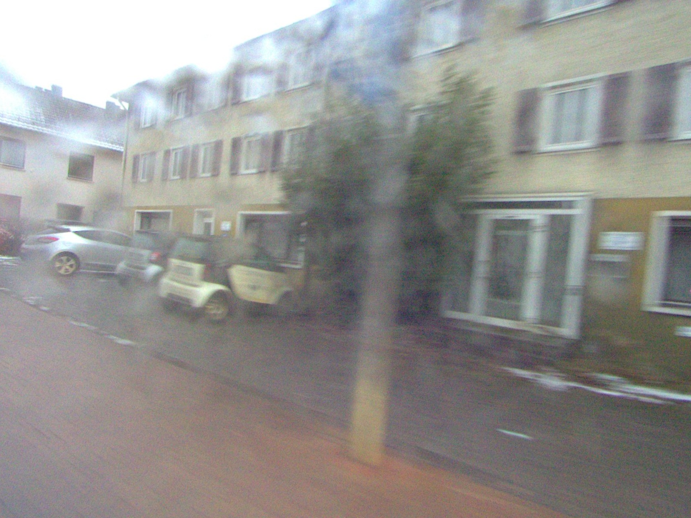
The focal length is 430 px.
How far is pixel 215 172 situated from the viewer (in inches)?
603

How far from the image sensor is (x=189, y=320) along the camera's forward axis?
7.77 metres

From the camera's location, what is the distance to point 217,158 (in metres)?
15.3

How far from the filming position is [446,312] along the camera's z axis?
8.91m

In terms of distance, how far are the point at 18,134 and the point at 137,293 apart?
1750cm

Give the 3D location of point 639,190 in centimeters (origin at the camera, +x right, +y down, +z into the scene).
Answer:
(504, -113, 736)

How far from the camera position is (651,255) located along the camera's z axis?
23.5ft

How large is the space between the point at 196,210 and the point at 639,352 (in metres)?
14.1

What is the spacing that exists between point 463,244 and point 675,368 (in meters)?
3.89

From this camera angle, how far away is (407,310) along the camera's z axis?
26.1 ft

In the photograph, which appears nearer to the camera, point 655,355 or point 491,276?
point 655,355

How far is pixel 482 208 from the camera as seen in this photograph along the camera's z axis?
8.73 metres

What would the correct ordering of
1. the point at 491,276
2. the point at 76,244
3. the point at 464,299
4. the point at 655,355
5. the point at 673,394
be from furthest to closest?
the point at 76,244, the point at 464,299, the point at 491,276, the point at 655,355, the point at 673,394

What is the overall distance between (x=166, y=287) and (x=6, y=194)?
19.4 metres

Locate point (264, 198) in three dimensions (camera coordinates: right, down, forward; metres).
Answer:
(-2.55, -1.84, 13.52)

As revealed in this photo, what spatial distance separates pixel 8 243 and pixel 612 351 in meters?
20.2

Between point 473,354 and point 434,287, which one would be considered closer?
point 473,354

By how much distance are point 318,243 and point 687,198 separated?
257 inches

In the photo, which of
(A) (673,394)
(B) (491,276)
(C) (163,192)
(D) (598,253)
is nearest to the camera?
(A) (673,394)

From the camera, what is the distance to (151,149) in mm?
18623

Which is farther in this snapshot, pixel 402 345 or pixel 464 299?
pixel 464 299

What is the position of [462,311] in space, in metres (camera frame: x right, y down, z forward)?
(2.65, 1.16, 9.68)

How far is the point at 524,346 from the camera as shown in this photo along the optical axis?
685 cm
